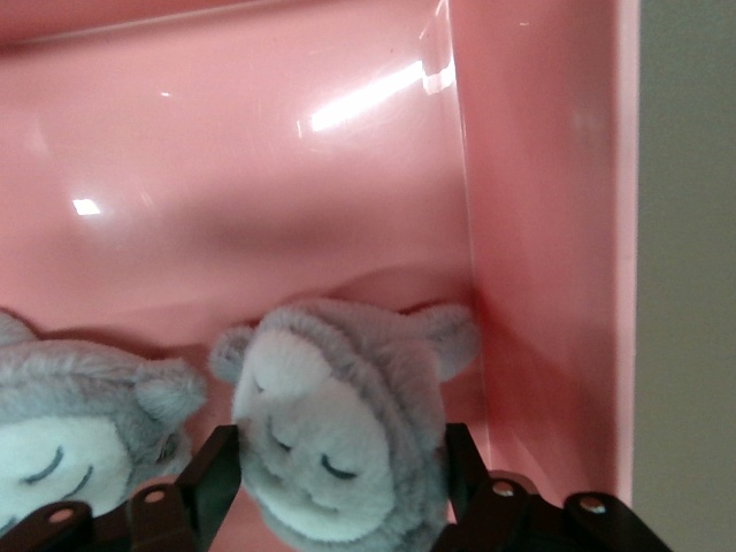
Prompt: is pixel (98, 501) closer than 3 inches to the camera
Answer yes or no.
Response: no

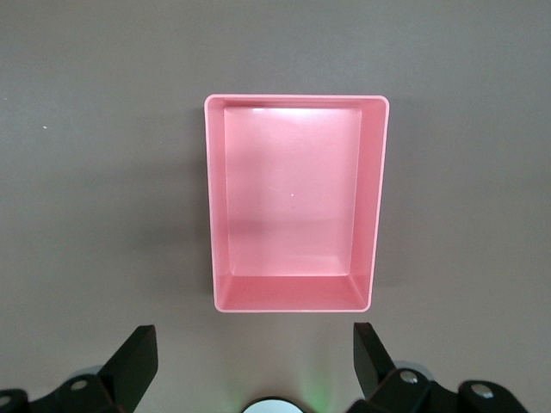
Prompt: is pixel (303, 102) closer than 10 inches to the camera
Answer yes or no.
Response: no

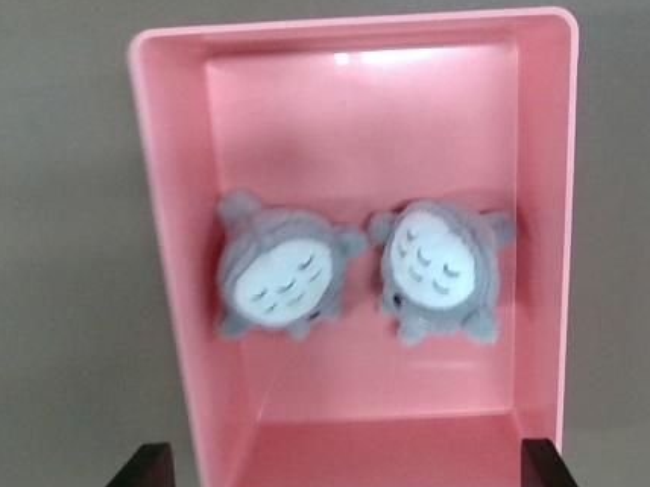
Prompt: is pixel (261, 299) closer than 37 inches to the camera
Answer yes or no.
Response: yes

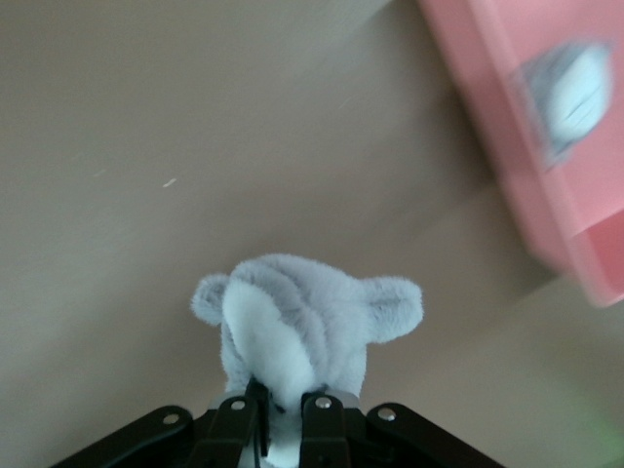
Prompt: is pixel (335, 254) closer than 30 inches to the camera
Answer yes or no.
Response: yes

